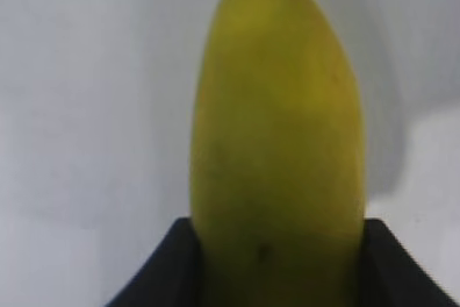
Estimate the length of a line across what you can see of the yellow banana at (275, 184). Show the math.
True size ≈ 3.0 cm
Opposite edges: (191, 184), (363, 184)
Size in the image = 363 − 191 = 172 px
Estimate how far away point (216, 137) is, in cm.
9.1
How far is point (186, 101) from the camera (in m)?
0.126
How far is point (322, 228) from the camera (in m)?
0.092
